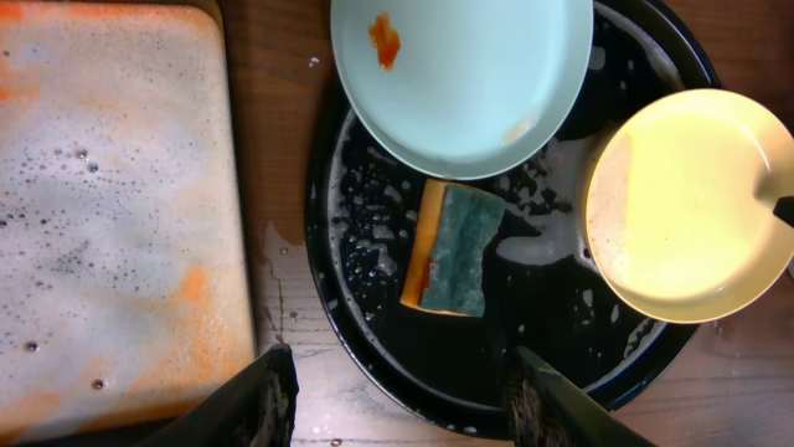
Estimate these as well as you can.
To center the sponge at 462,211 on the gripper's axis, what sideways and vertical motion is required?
You'd move 0.043 meters to the right and 0.042 meters down.
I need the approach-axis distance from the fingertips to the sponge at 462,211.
It's 0.181 meters.
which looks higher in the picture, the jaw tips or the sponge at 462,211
In the picture, the sponge at 462,211 appears higher than the jaw tips.
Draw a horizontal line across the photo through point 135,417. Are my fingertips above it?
Yes.
